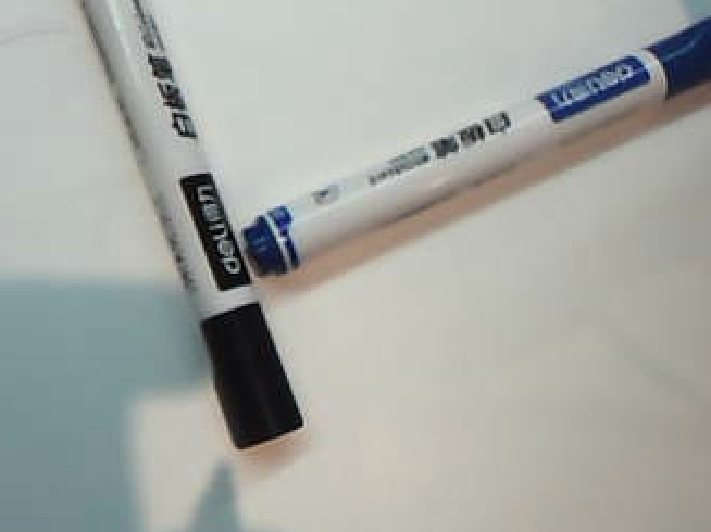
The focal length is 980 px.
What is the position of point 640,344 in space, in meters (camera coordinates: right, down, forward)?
(0.072, 0.020, 0.252)

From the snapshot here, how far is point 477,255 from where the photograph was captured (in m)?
0.249

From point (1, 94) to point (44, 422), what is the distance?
0.261 ft

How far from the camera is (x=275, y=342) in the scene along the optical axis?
0.228 metres

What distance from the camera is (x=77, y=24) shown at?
24.4 cm

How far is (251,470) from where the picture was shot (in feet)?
0.762

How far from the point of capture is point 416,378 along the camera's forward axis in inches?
9.52

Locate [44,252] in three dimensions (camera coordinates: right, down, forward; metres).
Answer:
(-0.074, -0.003, 0.234)

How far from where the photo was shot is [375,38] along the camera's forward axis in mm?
255

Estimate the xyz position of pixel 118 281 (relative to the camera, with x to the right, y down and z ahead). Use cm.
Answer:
(-5.7, 0.4, 23.5)

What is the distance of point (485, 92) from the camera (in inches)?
10.11

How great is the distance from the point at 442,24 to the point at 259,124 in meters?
0.055

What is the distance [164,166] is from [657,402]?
135 millimetres

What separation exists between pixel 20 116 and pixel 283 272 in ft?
0.244

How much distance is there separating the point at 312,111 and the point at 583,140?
0.072m

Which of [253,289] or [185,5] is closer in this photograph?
[253,289]

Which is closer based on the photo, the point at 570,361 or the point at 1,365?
the point at 1,365

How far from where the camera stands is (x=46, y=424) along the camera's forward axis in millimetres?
227

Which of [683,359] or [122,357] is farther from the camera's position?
[683,359]

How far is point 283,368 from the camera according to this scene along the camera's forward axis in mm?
237

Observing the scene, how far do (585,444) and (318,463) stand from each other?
67 mm
